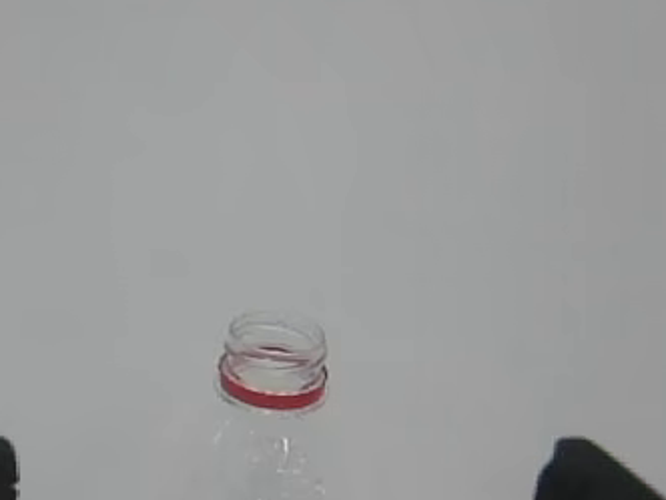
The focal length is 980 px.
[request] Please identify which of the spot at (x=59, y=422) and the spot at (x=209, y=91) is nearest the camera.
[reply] The spot at (x=209, y=91), by the look of it.
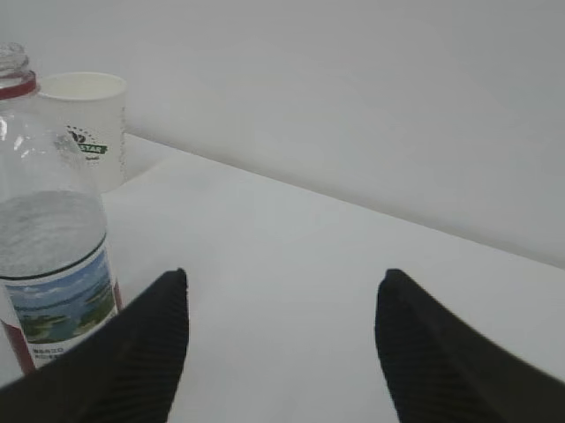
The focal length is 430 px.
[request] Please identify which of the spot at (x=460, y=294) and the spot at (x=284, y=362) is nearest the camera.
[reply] The spot at (x=284, y=362), by the look of it.
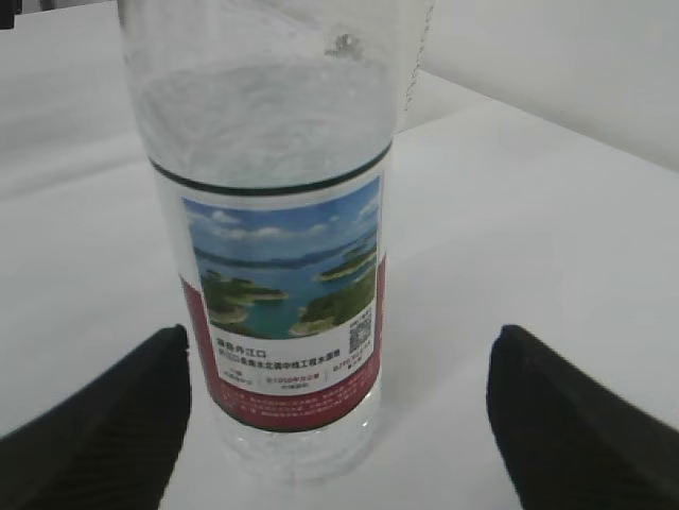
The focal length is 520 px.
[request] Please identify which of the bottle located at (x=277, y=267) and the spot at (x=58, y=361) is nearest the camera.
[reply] The bottle located at (x=277, y=267), by the look of it.
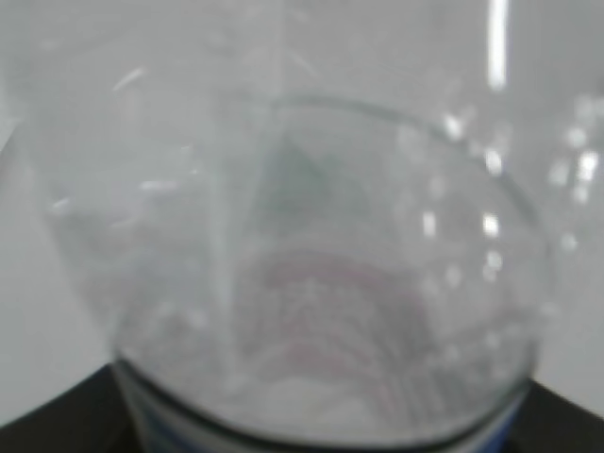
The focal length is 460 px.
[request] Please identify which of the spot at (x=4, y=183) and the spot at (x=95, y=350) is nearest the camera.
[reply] The spot at (x=95, y=350), by the look of it.
